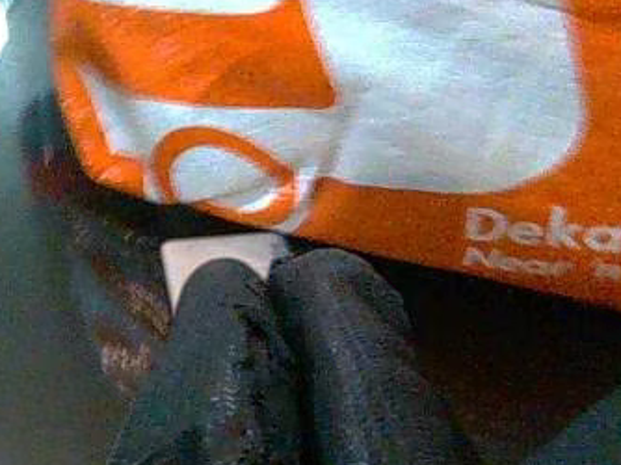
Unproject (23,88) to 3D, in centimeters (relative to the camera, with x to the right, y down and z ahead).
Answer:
(-14.3, -7.2, 35.7)

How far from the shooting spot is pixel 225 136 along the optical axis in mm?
277

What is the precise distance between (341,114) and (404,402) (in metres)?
0.198

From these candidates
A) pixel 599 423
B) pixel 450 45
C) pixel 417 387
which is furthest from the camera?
pixel 599 423

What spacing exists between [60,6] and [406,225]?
156 mm

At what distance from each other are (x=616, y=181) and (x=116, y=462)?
228 millimetres

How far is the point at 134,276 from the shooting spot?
0.299 metres

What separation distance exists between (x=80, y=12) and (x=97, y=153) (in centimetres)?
6.4

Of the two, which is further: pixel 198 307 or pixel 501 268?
pixel 501 268

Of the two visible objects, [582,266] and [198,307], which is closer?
[198,307]

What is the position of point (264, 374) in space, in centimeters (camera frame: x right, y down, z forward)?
(-0.4, 1.3, 6.9)

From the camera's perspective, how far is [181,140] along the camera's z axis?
0.285 metres

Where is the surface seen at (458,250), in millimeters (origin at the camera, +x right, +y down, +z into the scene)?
(55, 7, 294)

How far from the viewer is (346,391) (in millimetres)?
68

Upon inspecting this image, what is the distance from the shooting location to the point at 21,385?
0.260 meters

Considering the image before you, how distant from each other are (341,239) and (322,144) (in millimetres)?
48

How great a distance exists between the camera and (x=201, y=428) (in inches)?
2.44

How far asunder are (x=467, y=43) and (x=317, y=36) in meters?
0.046

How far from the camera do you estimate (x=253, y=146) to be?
0.277 meters

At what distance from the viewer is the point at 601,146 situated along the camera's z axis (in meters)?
0.249

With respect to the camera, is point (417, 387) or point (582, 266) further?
point (582, 266)

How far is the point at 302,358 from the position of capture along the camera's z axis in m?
0.075

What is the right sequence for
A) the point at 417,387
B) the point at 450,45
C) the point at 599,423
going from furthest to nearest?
the point at 599,423 > the point at 450,45 > the point at 417,387
